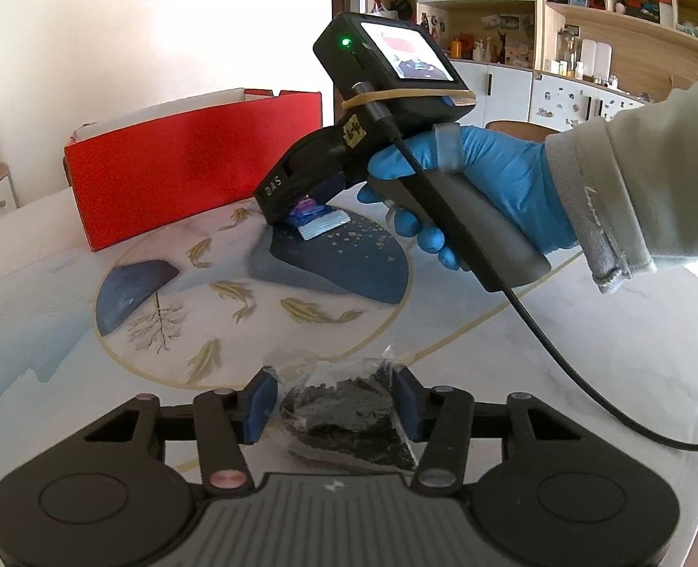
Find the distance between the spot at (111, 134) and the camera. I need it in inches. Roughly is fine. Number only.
9

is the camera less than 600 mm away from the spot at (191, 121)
Yes.

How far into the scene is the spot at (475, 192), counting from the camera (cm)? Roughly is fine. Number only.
18

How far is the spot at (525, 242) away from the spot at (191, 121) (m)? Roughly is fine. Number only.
0.30

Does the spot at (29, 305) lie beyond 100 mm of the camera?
Yes.

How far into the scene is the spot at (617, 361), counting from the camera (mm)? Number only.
178

